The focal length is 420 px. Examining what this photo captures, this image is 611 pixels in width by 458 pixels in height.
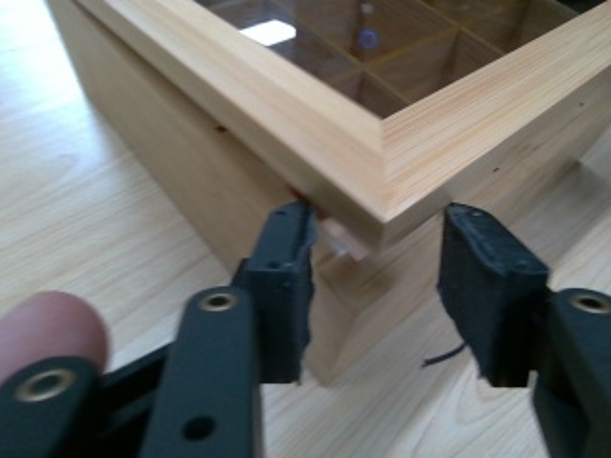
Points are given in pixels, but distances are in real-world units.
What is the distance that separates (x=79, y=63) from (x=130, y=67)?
0.09 m

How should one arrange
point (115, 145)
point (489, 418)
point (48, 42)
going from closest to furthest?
point (489, 418) → point (115, 145) → point (48, 42)

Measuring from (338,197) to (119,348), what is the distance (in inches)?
5.37

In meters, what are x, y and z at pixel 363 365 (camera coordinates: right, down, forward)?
(0.026, 0.060, 0.180)

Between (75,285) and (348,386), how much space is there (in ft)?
0.42

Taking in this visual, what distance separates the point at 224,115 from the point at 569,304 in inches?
3.38

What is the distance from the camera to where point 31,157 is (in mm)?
231

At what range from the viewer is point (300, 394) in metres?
0.17

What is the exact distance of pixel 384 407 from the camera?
17.0 cm

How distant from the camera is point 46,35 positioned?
0.29 m

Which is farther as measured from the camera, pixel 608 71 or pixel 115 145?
pixel 115 145

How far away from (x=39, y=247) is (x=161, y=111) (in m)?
0.09

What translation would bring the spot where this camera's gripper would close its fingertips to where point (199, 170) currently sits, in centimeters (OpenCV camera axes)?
(-6.0, -3.1, 5.7)

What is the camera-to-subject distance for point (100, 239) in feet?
0.68

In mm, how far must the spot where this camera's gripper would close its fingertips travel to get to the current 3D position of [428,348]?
95

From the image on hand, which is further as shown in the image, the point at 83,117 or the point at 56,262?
the point at 83,117

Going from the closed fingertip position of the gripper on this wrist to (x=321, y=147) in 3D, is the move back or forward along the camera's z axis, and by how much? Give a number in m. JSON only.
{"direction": "back", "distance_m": 0.023}

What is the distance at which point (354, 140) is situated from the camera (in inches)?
3.60

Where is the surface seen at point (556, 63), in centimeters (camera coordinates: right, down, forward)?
(7.9, -5.2, 12.5)

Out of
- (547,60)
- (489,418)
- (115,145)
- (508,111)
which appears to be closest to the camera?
(508,111)

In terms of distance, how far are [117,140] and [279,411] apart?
6.86 inches

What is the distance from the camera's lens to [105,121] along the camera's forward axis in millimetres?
252

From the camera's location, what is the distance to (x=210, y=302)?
0.07 metres

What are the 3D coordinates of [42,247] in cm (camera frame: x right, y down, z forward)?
(-12.1, 0.8, 20.1)

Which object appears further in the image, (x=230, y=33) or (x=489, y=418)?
(x=489, y=418)

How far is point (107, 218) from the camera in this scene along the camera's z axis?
0.698ft

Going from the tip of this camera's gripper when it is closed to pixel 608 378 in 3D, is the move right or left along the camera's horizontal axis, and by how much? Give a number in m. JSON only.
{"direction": "right", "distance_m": 0.021}
